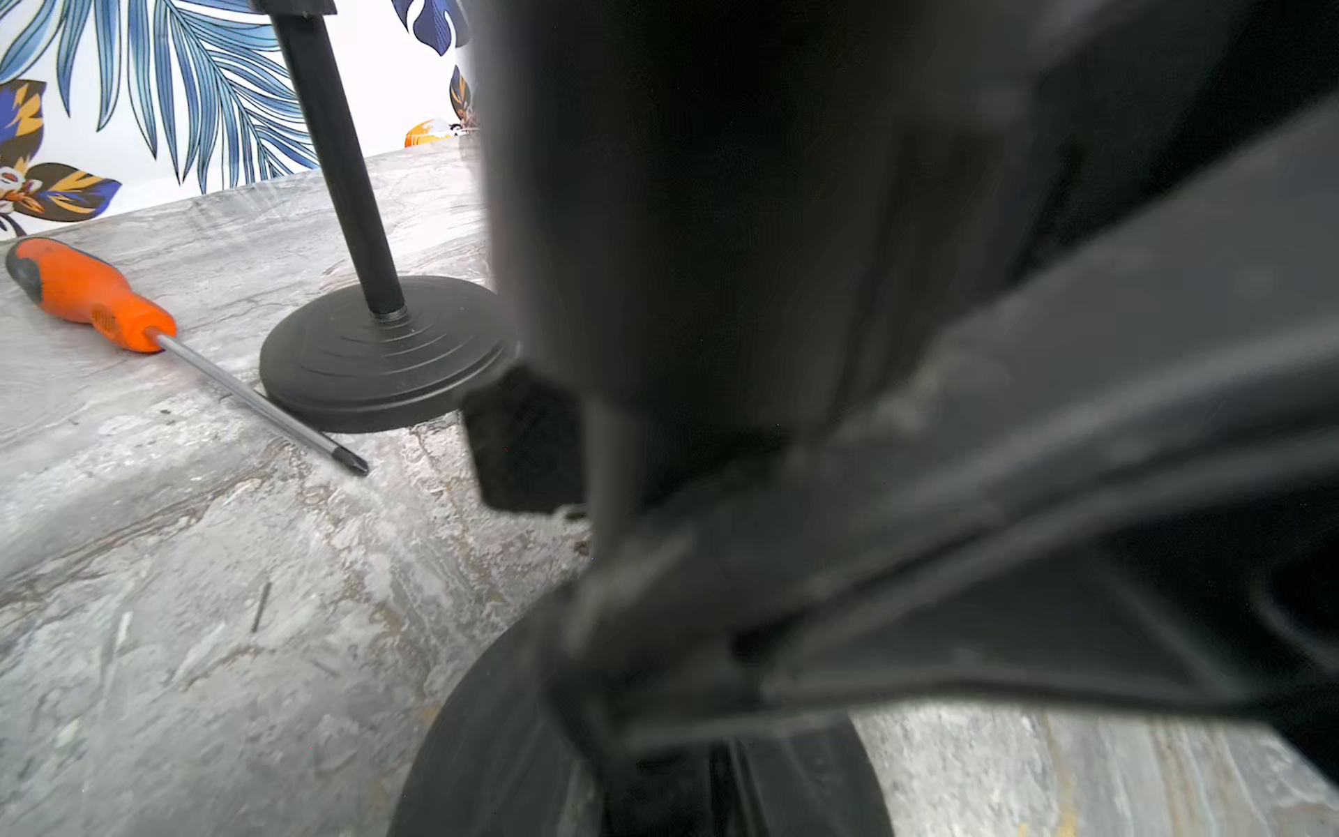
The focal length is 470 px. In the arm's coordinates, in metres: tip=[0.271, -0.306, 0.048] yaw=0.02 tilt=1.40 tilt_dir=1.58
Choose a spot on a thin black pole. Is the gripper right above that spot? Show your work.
Thin black pole: at (300, 30)
Going straight down, the gripper lands at: (653, 743)
Offset right in the picture ≈ -0.124 m
Offset up in the picture ≈ 0.149 m
Picture right, in the arm's axes = (cos(yaw), sin(yaw)) = (cos(0.02), sin(0.02)) = (1.000, 0.020)
Picture up, in the arm's axes = (-sin(yaw), cos(yaw)) = (-0.020, 1.000)
Move = offset right × picture right + offset up × picture up = -0.124 × (1.000, 0.020) + 0.149 × (-0.020, 1.000) = (-0.127, 0.147) m
Target = tip + move = (0.271, -0.306) + (-0.127, 0.147) = (0.144, -0.159) m
Distance to move = √((-0.127)² + 0.147²) = 0.194 m
Lined up (within 0.02 m)? 0.194 ≥ 0.02, so no
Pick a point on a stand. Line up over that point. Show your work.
Stand: at (374, 358)
Going straight down, the gripper lands at: (653, 743)
Offset right in the picture ≈ -0.125 m
Offset up in the picture ≈ 0.131 m
Picture right, in the arm's axes = (cos(yaw), sin(yaw)) = (cos(0.02), sin(0.02)) = (1.000, 0.020)
Picture up, in the arm's axes = (-sin(yaw), cos(yaw)) = (-0.020, 1.000)
Move = offset right × picture right + offset up × picture up = -0.125 × (1.000, 0.020) + 0.131 × (-0.020, 1.000) = (-0.128, 0.129) m
Target = tip + move = (0.271, -0.306) + (-0.128, 0.129) = (0.143, -0.177) m
Distance to move = √((-0.128)² + 0.129²) = 0.182 m
Lined up to begin with (within 0.02 m)? 0.182 ≥ 0.02, so no
